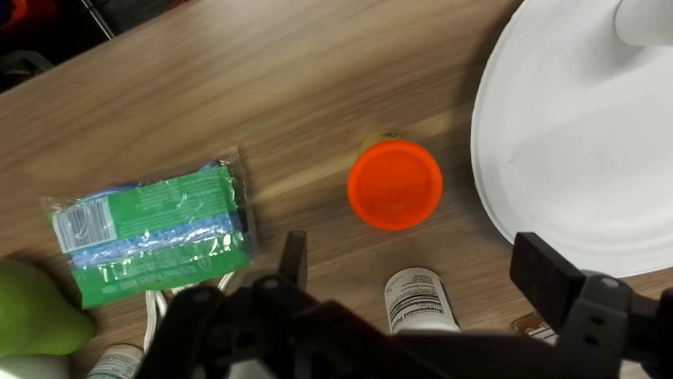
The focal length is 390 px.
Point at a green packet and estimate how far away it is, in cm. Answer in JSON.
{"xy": [157, 231], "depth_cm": 24.2}
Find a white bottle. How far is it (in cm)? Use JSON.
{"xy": [420, 299], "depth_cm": 25.5}
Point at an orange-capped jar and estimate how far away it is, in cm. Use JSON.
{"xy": [394, 184], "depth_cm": 18.9}
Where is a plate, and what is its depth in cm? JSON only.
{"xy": [568, 174], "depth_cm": 25.9}
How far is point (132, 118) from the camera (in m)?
0.25
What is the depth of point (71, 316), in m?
0.30
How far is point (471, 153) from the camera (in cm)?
23.5
